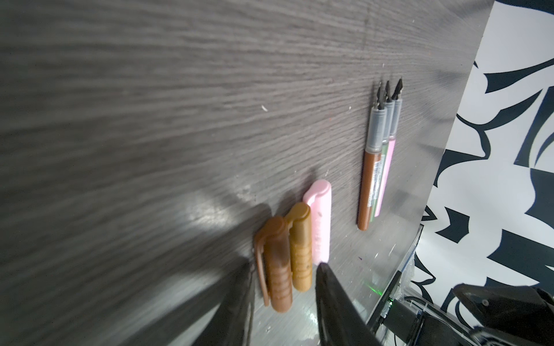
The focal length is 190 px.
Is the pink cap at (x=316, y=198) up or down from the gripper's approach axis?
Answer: up
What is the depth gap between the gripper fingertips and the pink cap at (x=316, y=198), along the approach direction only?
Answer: 2.5 centimeters
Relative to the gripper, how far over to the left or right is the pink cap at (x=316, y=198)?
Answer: right 1.9 centimeters
